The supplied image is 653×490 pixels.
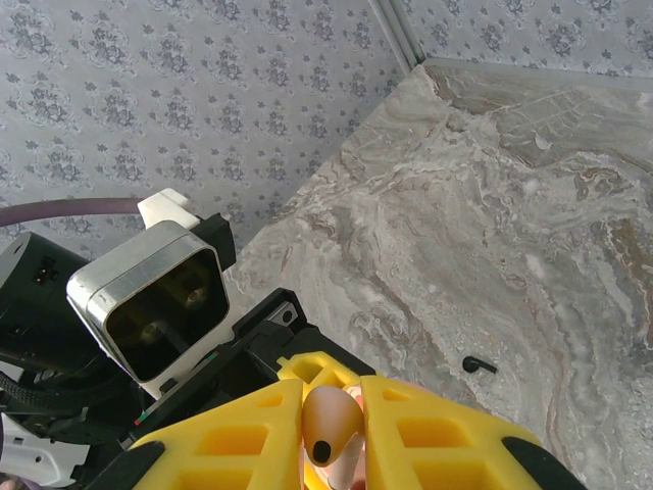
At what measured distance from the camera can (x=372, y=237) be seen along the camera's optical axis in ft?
1.865

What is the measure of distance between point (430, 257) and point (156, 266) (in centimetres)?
40.8

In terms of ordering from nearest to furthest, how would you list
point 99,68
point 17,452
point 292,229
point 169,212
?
point 169,212 < point 17,452 < point 99,68 < point 292,229

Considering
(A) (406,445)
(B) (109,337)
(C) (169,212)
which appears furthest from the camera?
(C) (169,212)

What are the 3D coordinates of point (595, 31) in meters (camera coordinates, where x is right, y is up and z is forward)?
(0.309, 0.247, 0.457)

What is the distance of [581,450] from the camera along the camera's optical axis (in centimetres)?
31.7

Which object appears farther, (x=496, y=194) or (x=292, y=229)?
(x=292, y=229)

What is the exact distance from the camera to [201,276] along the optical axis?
147mm

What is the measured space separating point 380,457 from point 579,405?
357 mm

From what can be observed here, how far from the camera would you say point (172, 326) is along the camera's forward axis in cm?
14.8

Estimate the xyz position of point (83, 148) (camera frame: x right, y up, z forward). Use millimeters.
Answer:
(-360, 141, 580)

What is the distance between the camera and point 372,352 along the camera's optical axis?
1.534 feet

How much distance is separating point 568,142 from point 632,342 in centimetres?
25.3

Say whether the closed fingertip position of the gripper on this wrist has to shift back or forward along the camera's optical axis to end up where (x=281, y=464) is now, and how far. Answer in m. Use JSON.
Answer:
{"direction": "back", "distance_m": 0.035}

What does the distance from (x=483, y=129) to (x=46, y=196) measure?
2.112 feet

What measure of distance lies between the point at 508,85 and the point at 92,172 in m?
0.638

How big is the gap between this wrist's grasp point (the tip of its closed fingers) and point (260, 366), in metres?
0.087

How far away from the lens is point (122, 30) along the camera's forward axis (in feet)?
1.790

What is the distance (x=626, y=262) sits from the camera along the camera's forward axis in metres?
0.372

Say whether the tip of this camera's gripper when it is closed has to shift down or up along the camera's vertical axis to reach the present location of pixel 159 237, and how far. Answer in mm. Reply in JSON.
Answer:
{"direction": "up", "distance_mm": 38}

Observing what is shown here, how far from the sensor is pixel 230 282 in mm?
698

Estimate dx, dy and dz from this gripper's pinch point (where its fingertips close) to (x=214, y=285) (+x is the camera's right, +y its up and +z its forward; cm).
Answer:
(-4.5, 2.0, 6.1)

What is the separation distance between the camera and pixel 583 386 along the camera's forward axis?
0.339 meters

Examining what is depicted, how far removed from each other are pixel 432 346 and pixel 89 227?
1.799ft

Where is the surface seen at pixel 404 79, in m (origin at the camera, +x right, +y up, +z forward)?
(0.144, 0.313, 0.751)

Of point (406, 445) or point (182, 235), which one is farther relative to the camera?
point (182, 235)

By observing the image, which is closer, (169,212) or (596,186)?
(169,212)
